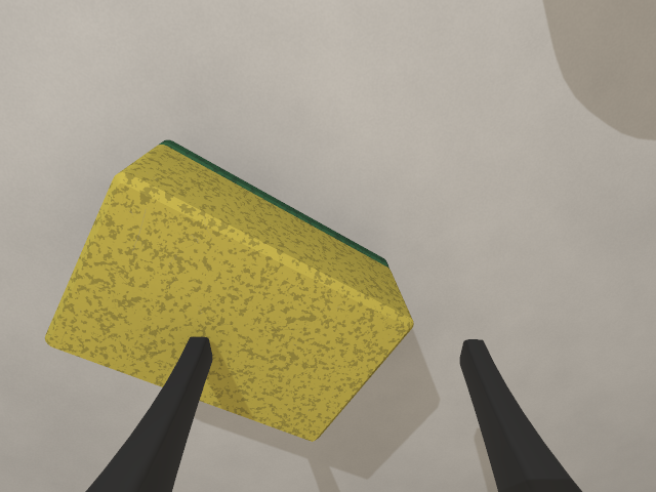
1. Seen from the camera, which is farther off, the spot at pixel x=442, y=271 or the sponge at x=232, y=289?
spot at pixel x=442, y=271
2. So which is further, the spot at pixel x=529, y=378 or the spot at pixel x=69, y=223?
spot at pixel x=529, y=378
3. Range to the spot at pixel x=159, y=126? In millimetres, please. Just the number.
125
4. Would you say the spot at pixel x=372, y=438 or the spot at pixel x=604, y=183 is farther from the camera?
spot at pixel x=372, y=438
